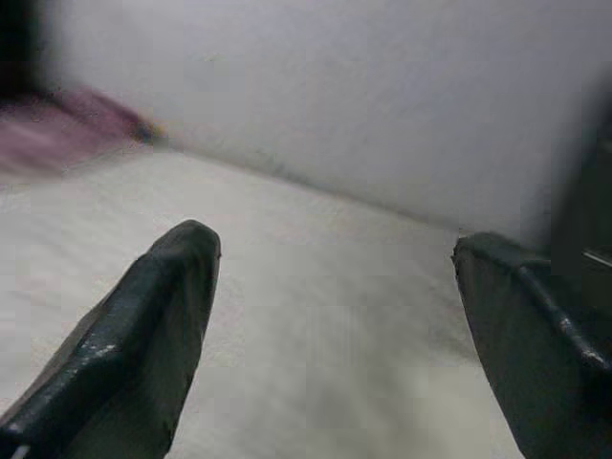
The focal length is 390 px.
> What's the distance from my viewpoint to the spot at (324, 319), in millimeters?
Roughly 733 millimeters from the viewpoint.
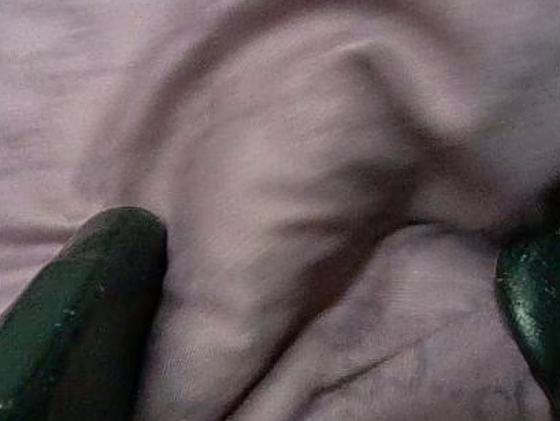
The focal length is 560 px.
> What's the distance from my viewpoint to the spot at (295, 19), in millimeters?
Roughly 89 millimeters from the viewpoint.
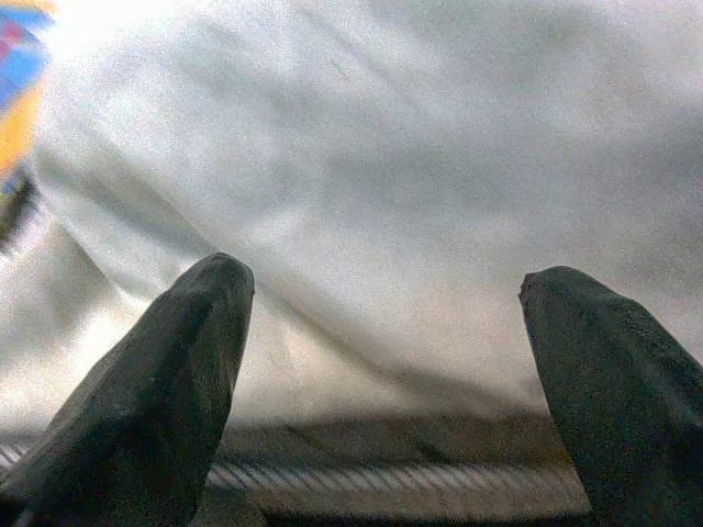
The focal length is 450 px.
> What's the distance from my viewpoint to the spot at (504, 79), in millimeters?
Roughly 103 millimeters from the viewpoint.
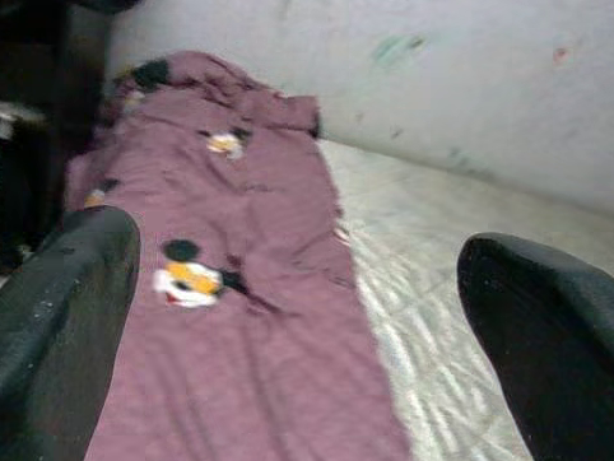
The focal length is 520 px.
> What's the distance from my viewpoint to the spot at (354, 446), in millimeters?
Roughly 545 millimeters from the viewpoint.
